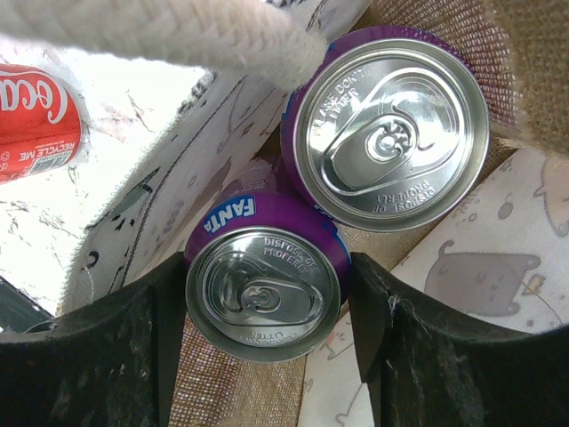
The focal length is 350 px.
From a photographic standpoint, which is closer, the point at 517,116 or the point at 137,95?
the point at 517,116

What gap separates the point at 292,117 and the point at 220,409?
0.124 m

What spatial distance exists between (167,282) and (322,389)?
13.8 centimetres

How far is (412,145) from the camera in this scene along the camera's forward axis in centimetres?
9.8

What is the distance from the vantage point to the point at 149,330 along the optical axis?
9.6cm

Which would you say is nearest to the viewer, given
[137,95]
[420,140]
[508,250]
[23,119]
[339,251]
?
[420,140]

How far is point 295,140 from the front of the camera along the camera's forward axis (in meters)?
0.102

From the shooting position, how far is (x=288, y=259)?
11.3cm

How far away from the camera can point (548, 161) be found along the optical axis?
15.9cm

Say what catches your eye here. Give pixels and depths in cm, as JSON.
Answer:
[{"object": "purple Fanta can", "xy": [262, 287], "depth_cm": 11.6}]

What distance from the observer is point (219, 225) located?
0.377ft

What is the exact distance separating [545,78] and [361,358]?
0.096 m

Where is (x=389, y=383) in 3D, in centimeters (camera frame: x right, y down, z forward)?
(2.7, 4.3, 8.9)

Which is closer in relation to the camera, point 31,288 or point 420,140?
point 420,140

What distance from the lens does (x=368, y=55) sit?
0.093 meters

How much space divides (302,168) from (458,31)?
0.174ft

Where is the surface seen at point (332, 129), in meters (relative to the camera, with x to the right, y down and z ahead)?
(0.013, -0.024, 0.100)

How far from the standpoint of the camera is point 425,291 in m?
0.194
